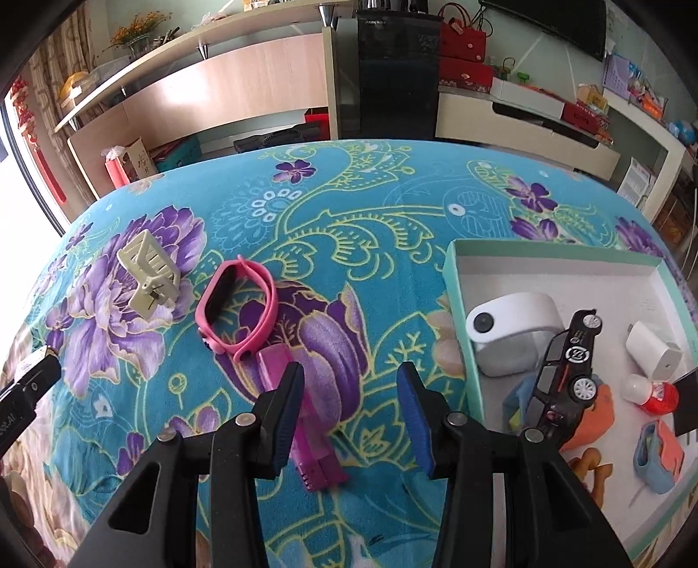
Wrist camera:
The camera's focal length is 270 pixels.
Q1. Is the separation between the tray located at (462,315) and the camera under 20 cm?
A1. Yes.

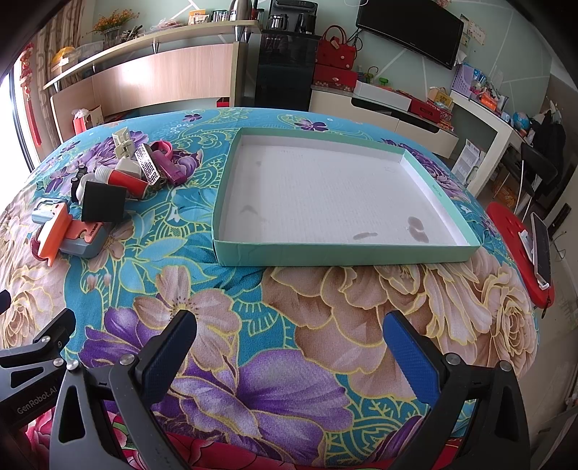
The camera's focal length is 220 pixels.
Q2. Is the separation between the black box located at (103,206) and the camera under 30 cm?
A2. Yes.

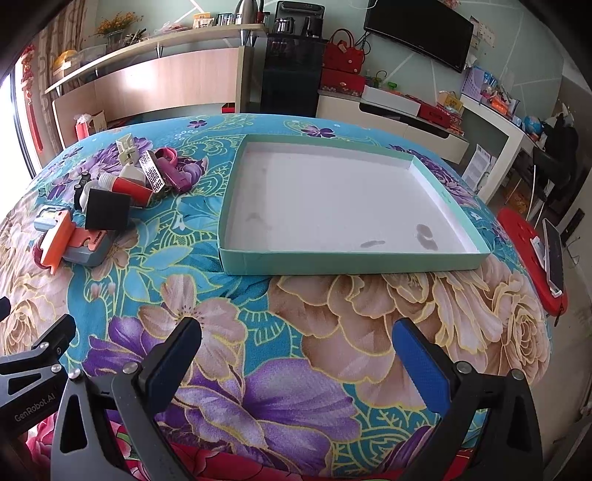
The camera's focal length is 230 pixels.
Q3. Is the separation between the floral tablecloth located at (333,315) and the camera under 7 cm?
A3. No.

